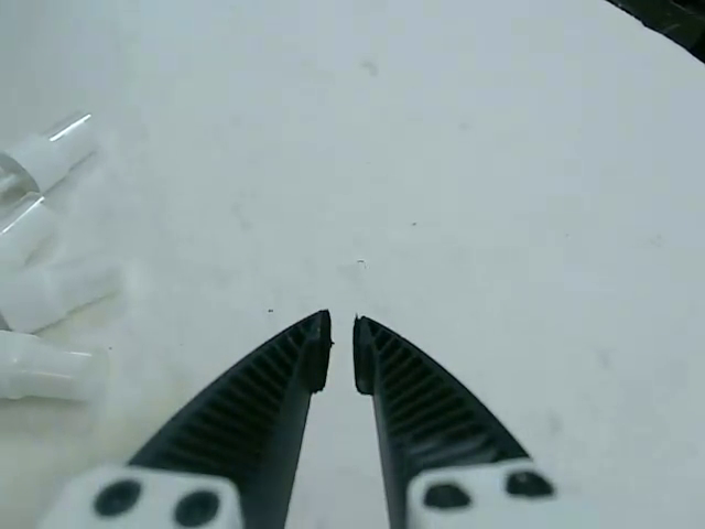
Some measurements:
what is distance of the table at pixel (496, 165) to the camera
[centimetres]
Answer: The estimated depth of the table at pixel (496, 165) from the camera is 28.2cm.
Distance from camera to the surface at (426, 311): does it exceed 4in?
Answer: yep
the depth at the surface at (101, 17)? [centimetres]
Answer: Looking through the camera, the surface at (101, 17) is about 30.6cm away.
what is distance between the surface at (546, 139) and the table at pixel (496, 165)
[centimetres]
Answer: The segment joining the surface at (546, 139) and the table at pixel (496, 165) has a length of 4.4cm.
